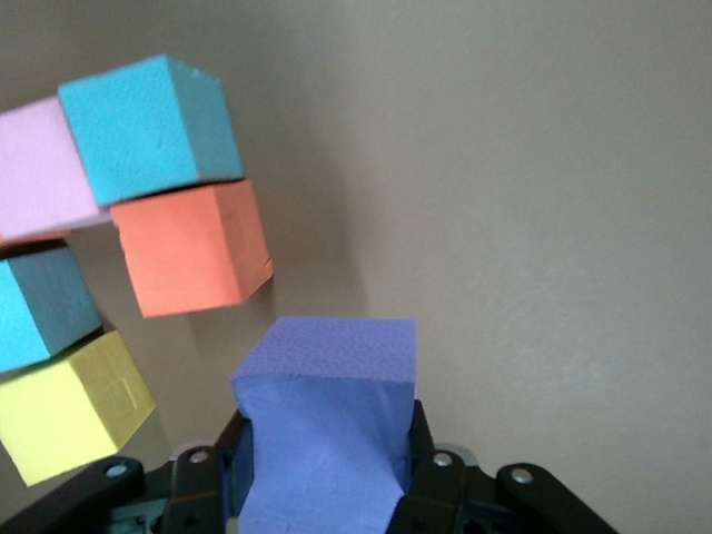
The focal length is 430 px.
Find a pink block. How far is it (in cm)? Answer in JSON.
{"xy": [43, 166], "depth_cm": 21.5}
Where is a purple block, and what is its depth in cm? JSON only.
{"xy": [324, 428], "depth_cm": 13.5}
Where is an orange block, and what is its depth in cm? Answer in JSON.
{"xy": [193, 247], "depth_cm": 22.0}
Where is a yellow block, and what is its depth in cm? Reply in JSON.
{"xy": [72, 406], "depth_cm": 24.8}
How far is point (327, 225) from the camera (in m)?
0.270
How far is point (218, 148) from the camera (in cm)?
23.7
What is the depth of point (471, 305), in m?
0.273
